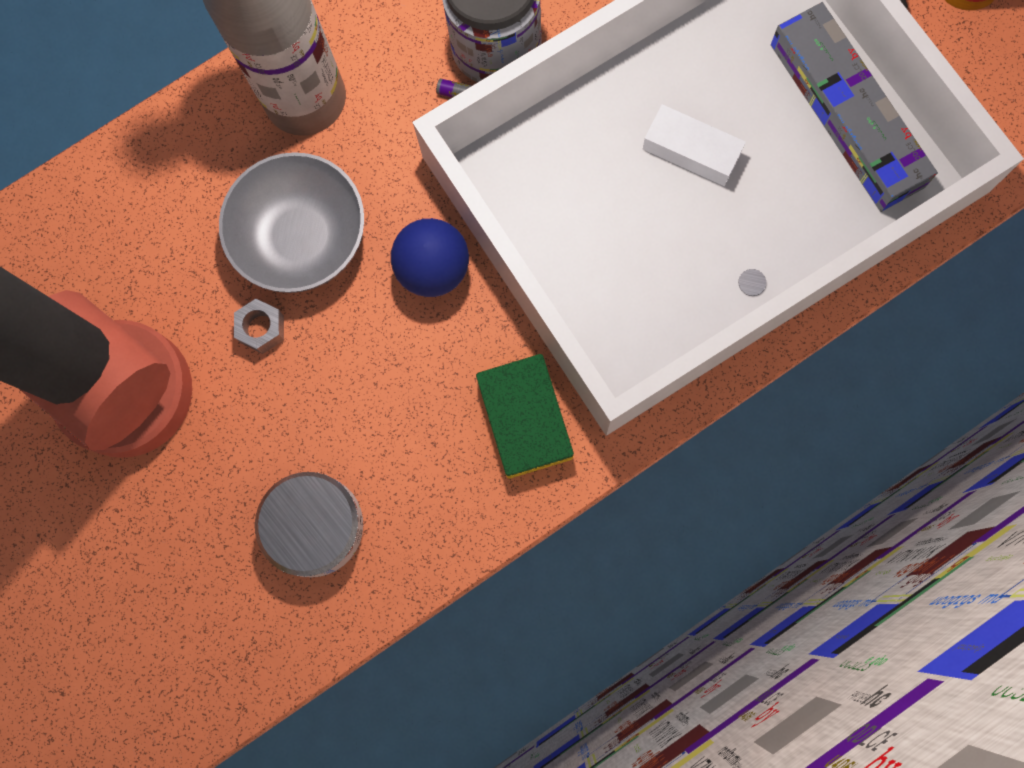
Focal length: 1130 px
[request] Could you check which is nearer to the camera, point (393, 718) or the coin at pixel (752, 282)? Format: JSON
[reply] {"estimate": "coin at pixel (752, 282)"}
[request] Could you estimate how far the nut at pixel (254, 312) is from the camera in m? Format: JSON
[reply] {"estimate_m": 0.982}
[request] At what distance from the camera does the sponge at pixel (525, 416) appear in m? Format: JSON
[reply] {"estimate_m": 0.944}
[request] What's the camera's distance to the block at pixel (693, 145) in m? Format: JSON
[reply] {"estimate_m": 0.983}
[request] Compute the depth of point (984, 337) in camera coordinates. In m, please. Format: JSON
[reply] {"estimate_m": 1.779}
